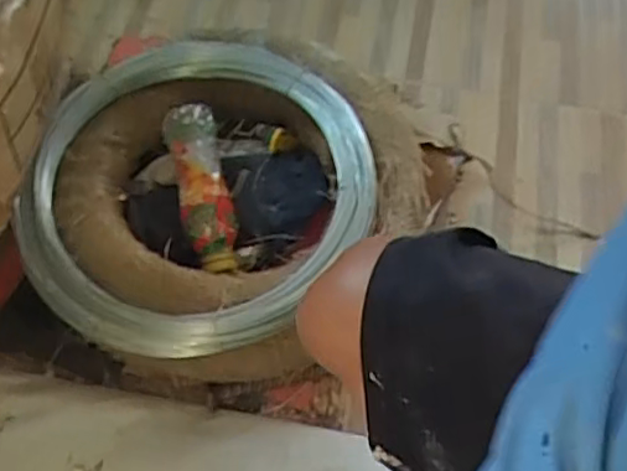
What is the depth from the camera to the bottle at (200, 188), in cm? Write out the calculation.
Edge pixels: (184, 104), (220, 273)
Real size parallel to the image plane: about 19.1 cm
Apparent size = sqrt((220 - 184)^2 + (273 - 104)^2) = 173 px
Focal length: about 720 px
Depth = focal length * real size / apparent size = 720 * 19.1 / 173 = 79.5 cm
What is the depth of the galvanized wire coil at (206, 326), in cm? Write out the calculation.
Edge pixels: (16, 199), (375, 199)
Real size parallel to the image plane: about 37.4 cm
Apparent size = 375 - 16 = 359 px
Depth = focal length * real size / apparent size = 720 * 37.4 / 359 = 75.0 cm
